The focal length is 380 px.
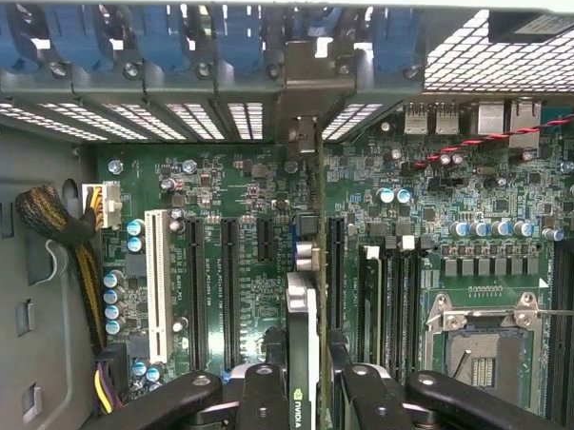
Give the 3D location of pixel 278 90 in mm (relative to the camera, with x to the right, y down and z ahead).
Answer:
(-3, -37, 114)

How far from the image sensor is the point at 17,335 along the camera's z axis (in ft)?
0.507

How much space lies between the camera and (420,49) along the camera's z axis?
0.111 metres

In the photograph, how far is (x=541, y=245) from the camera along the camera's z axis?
0.232 metres

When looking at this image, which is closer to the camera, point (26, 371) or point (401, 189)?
point (26, 371)

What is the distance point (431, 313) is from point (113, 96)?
20.7cm

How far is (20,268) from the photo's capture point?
156 mm

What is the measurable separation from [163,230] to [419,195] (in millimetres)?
151

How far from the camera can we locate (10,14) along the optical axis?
92 mm

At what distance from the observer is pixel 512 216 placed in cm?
23.0

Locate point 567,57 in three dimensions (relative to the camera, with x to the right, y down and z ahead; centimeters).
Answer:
(10.7, -6.0, 14.2)

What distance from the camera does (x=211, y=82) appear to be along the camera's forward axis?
0.110 m

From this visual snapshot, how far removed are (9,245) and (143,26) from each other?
113 millimetres

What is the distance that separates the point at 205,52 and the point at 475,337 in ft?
0.733

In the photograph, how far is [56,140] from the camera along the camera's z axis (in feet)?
0.606

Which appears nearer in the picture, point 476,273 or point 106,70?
point 106,70

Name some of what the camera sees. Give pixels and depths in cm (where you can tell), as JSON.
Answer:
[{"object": "motherboard", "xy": [222, 180], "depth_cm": 21.9}, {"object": "gpu", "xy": [302, 303]}]

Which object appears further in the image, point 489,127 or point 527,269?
point 527,269
